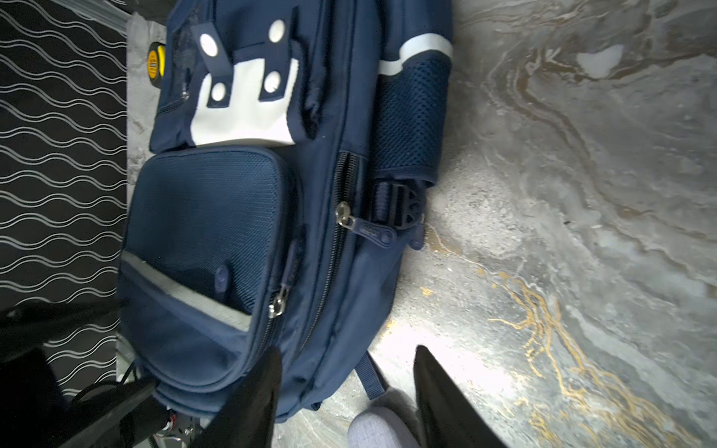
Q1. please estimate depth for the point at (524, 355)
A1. Depth: 18.3 centimetres.

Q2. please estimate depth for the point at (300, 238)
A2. Depth: 17.0 centimetres.

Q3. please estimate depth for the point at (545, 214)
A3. Depth: 17.6 centimetres.

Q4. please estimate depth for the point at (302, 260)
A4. Depth: 17.3 centimetres.

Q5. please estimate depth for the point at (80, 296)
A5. Depth: 59.0 centimetres.

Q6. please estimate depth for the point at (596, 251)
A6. Depth: 16.2 centimetres.

